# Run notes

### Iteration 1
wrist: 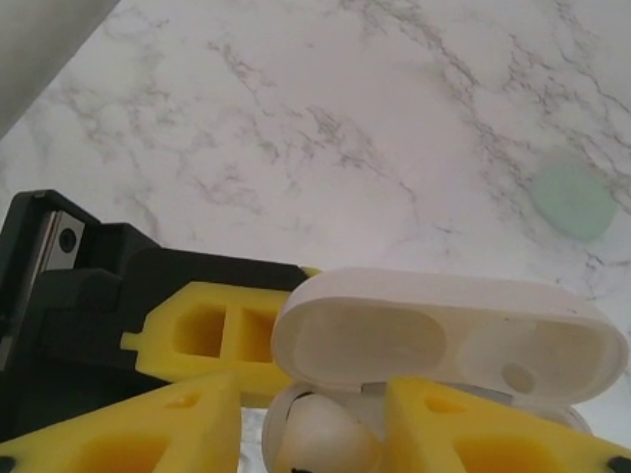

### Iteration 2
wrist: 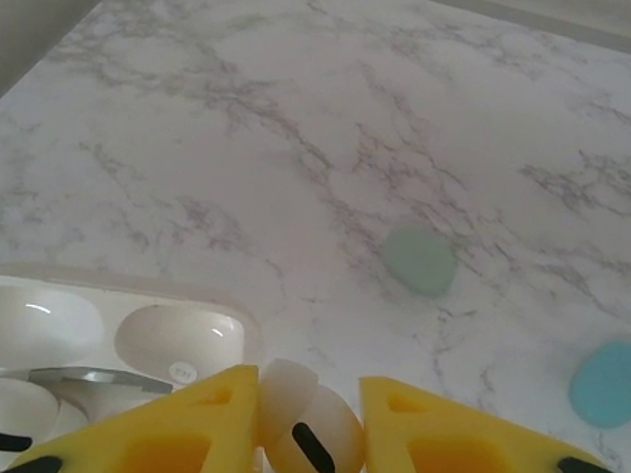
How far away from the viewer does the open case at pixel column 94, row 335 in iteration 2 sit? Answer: Close to 10.7 centimetres.
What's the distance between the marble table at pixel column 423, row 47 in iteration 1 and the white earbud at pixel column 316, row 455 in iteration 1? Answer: They're about 45.2 centimetres apart.
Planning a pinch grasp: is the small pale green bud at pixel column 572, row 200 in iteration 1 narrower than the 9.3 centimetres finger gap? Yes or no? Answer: Yes
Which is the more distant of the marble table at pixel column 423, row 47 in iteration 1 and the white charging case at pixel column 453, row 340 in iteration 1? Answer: The marble table, it's more distant.
